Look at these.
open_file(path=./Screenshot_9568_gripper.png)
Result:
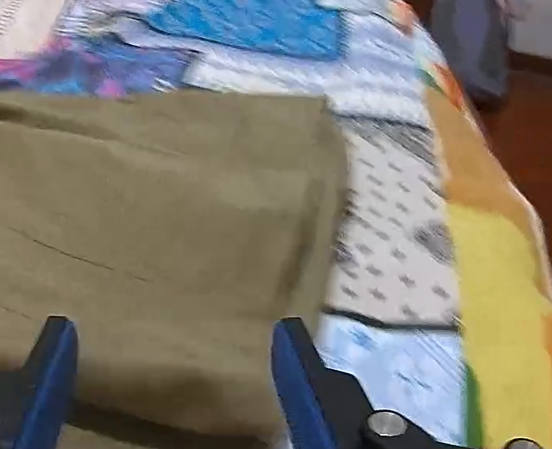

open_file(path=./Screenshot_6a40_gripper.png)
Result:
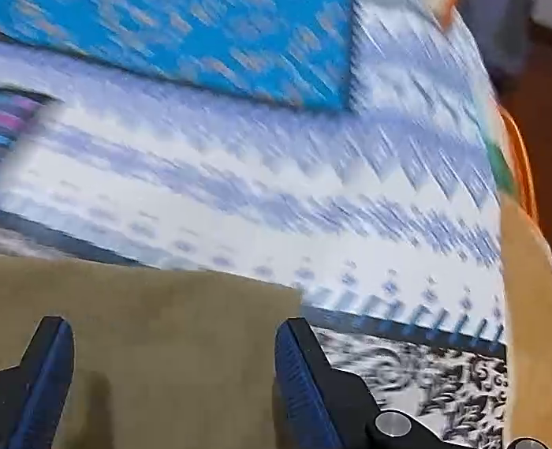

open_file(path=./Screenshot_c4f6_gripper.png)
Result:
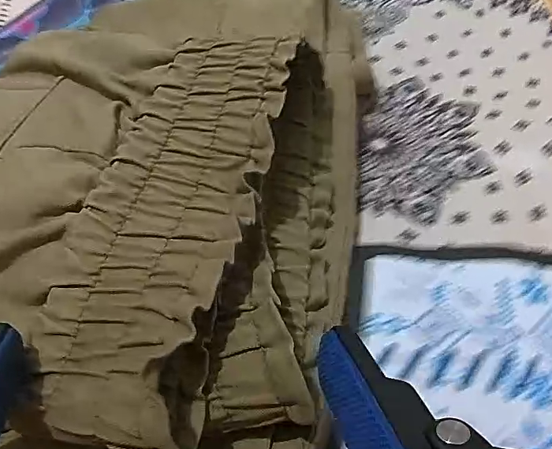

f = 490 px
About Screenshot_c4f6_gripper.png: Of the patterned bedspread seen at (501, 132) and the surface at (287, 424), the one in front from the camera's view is the surface at (287, 424).
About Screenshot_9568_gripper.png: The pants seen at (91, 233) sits 9.6 inches from the camera.
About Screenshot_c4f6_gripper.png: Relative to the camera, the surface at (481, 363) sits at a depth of 5.6 inches.
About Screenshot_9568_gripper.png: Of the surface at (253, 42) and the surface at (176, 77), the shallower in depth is the surface at (176, 77).
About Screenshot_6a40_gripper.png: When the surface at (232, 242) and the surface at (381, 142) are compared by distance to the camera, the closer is the surface at (232, 242).
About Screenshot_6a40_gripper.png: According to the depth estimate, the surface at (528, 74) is 52.8 inches from the camera.
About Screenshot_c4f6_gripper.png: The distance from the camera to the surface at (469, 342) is 5.8 inches.
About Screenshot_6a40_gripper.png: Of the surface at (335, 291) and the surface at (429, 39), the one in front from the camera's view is the surface at (335, 291).
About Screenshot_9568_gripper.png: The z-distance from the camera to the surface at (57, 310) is 7.8 inches.
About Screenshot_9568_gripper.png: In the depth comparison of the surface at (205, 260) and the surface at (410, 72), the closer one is the surface at (205, 260).
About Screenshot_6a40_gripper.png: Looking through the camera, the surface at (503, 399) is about 7.1 inches away.
